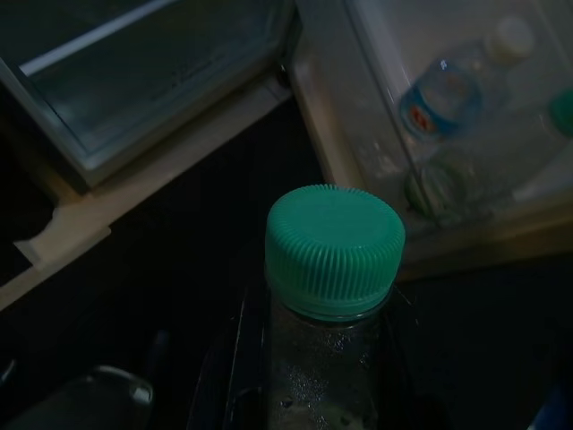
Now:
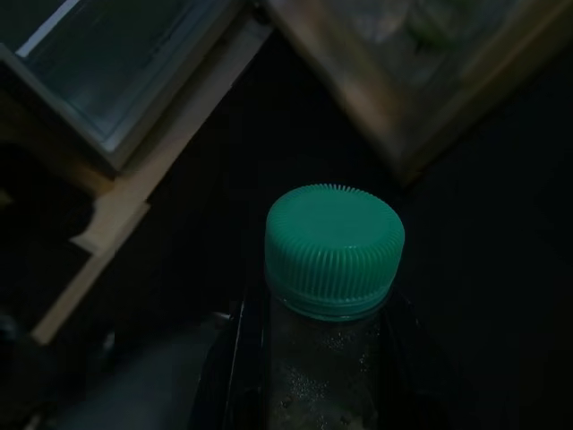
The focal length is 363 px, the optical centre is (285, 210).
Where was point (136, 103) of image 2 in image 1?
[133, 129]
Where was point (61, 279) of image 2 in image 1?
out of view
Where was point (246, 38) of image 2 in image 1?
[264, 94]
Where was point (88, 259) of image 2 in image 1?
[26, 269]
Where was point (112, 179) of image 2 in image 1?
[81, 193]
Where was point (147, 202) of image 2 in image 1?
[109, 227]
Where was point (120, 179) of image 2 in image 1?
[90, 195]
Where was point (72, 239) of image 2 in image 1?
[16, 242]
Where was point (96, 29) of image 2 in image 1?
[113, 65]
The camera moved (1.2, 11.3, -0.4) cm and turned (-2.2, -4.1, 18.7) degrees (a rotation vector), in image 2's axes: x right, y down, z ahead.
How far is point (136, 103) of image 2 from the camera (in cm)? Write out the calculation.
Same point in image 1: (133, 129)
Lens distortion: small
With the camera's turn undone = (133, 129) rotated by (2.2, 4.1, -18.7) degrees = (142, 165)
Disparity in y = 165 - 103 = 62 px
Pixels from centre = 165 - 210 = -45 px
Depth = (focal length * move down - pixels from centre * move ahead) / disparity = (363 * 11.3 - (-45) * (-0.4)) / 62 = (4101.9 - 18) / 62 = 4083.9 / 62 = 65.9 cm
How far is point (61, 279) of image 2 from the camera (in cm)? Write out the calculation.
Same point in image 1: out of view, so can't triangulate
Estimated depth: about 62.1 cm
